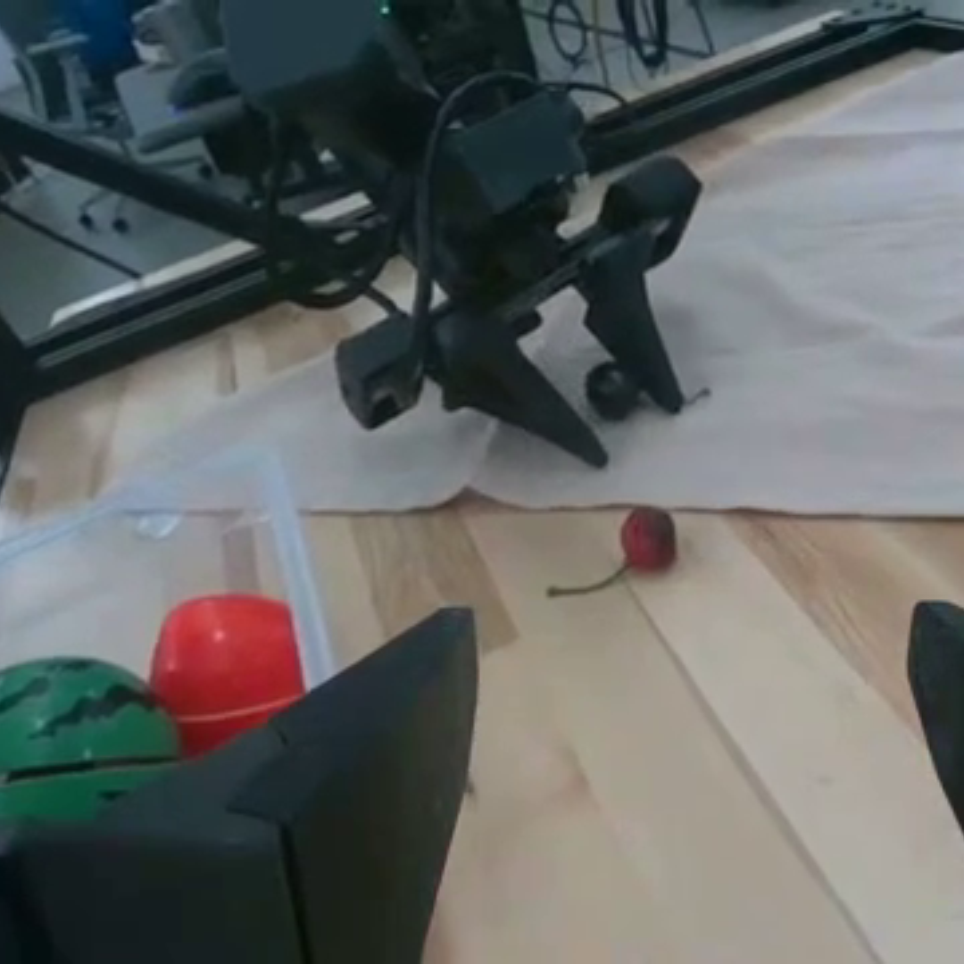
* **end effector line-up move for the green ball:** 0.15 meters left, then 0.08 meters down
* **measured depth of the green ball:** 0.21 meters
